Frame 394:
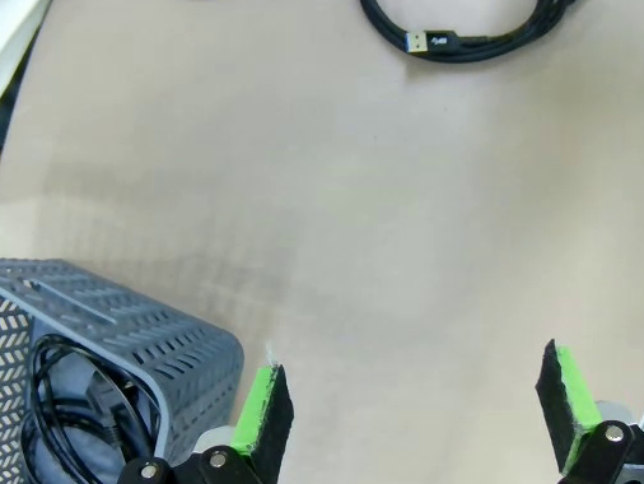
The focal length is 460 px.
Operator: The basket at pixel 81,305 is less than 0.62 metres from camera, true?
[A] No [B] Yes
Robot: [B] Yes
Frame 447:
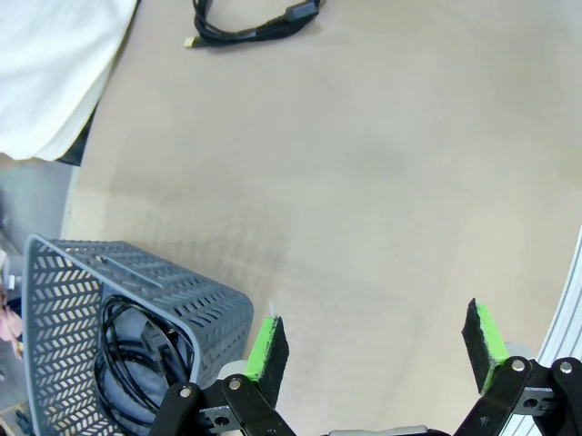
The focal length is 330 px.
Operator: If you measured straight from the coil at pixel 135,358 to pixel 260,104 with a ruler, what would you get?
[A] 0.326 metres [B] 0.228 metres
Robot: [A] 0.326 metres
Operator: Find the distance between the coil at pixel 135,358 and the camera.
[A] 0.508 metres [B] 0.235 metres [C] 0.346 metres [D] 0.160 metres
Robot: [C] 0.346 metres
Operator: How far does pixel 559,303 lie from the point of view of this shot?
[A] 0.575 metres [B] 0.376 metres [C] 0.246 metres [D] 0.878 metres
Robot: [C] 0.246 metres
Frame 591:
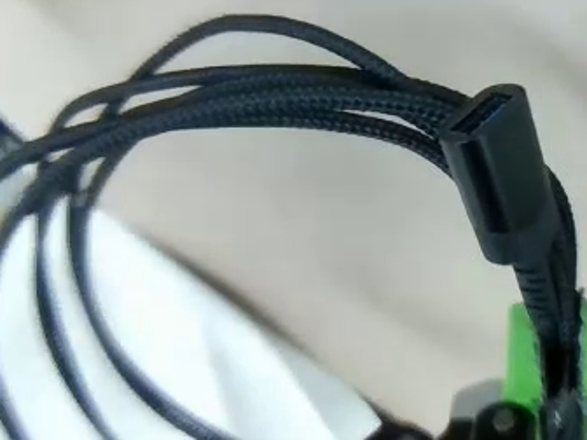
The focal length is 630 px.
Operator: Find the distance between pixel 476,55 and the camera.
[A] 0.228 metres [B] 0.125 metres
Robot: [A] 0.228 metres
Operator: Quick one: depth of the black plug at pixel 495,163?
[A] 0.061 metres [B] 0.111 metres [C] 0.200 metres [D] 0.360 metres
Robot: [B] 0.111 metres
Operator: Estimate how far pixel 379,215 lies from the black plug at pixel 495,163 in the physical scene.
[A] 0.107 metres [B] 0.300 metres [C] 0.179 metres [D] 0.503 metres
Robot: [C] 0.179 metres
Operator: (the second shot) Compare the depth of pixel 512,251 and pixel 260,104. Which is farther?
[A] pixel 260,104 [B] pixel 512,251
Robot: [A] pixel 260,104
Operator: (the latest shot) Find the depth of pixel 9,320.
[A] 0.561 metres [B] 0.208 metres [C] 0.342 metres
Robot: [C] 0.342 metres
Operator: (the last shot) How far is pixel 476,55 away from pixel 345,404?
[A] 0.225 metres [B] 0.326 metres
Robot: [A] 0.225 metres
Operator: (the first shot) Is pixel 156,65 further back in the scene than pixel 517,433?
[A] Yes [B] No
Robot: [A] Yes
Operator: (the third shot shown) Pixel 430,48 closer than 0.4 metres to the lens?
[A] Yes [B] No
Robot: [A] Yes
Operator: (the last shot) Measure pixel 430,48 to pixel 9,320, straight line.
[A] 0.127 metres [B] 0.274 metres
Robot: [B] 0.274 metres
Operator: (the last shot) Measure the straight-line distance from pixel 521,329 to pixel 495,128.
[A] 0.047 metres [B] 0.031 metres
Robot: [A] 0.047 metres
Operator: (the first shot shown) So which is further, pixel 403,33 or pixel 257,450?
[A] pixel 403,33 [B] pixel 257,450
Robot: [A] pixel 403,33
